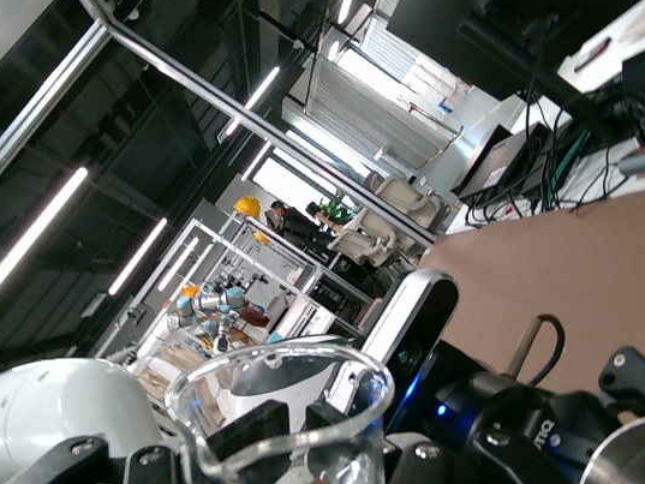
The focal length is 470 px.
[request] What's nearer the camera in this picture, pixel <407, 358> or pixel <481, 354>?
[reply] pixel <407, 358>
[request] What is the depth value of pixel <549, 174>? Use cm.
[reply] 83.0 cm
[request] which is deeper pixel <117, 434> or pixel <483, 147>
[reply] pixel <483, 147>
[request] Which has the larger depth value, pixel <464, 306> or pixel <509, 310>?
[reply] pixel <464, 306>
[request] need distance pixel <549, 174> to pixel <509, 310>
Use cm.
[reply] 27.5 cm
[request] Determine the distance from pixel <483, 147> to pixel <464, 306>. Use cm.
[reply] 60.5 cm
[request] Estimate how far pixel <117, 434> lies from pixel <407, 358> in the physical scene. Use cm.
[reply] 30.5 cm
